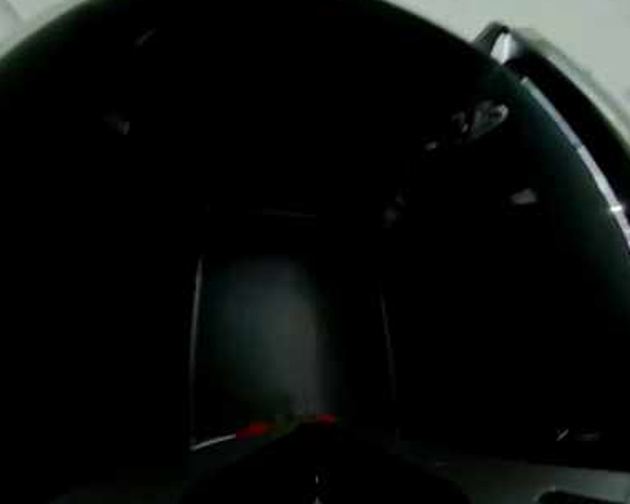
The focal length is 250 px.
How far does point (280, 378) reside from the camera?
26.6cm

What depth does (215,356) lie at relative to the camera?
0.261 m

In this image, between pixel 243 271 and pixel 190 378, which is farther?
pixel 243 271

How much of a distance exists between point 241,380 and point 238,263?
5.78 inches

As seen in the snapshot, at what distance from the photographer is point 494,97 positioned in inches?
7.89

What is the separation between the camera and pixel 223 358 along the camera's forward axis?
0.263m

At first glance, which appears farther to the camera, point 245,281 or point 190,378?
point 245,281

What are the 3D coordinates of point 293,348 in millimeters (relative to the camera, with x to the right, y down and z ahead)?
(-26, 116, 287)

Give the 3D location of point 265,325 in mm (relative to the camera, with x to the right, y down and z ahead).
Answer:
(-61, 88, 293)

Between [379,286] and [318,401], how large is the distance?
7.05 inches

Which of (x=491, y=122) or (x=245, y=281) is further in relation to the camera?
(x=245, y=281)

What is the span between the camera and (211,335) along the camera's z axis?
27.2 cm

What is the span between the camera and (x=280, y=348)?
0.283 m

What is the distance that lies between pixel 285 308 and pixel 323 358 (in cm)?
7.9

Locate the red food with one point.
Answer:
(256, 428)

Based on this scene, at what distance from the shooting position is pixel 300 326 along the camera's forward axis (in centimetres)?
30.2

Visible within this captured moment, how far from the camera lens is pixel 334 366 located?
0.287 meters

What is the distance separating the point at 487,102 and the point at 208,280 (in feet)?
1.174
